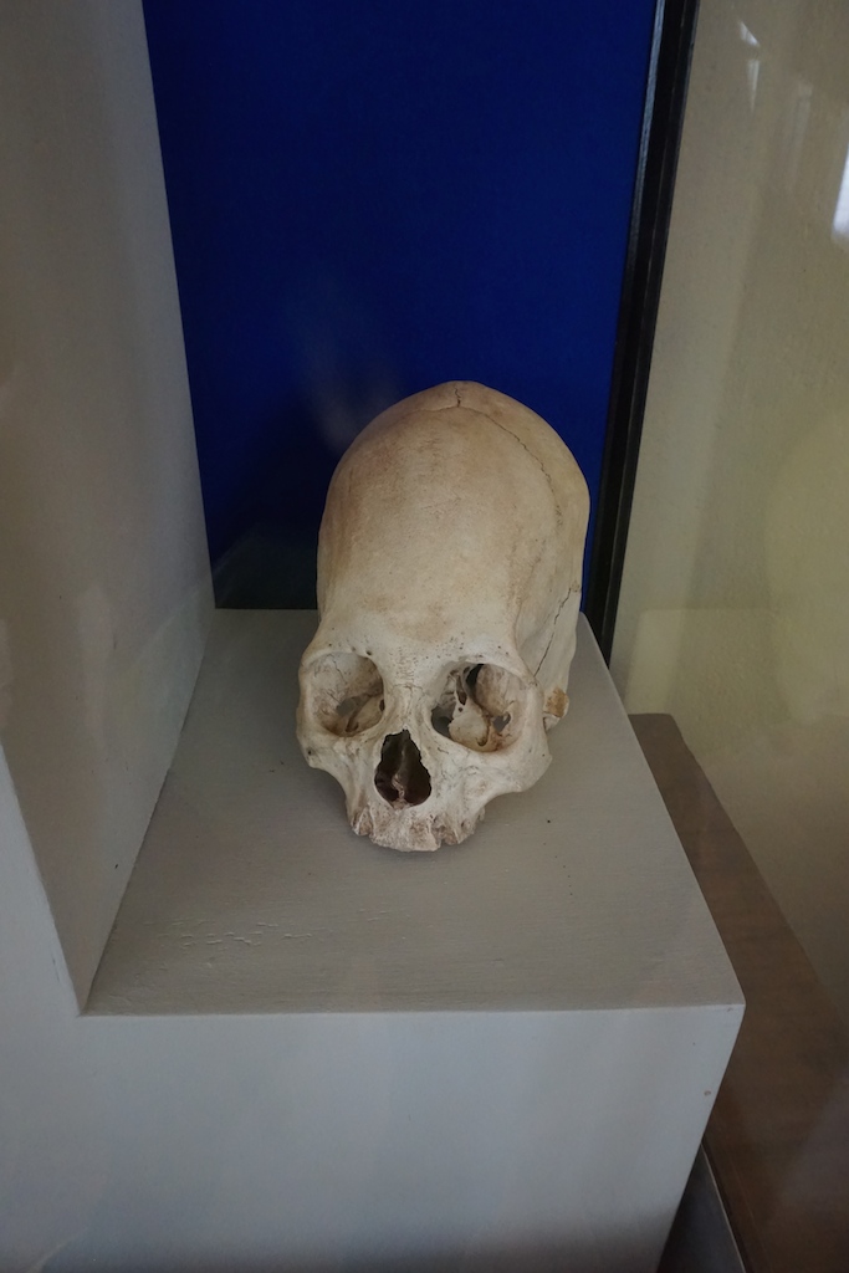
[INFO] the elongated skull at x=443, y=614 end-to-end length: 21 cm.
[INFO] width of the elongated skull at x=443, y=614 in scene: 11 cm.
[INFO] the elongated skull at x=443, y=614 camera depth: 48 cm.
